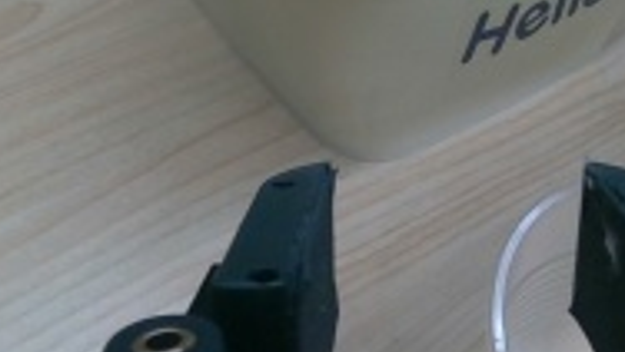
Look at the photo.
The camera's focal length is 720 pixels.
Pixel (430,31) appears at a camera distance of 20.6 cm.
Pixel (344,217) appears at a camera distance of 23.6 cm.
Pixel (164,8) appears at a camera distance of 29.8 cm.
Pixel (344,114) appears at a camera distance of 23.4 cm.
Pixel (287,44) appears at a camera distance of 23.4 cm.
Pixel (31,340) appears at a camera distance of 20.9 cm.
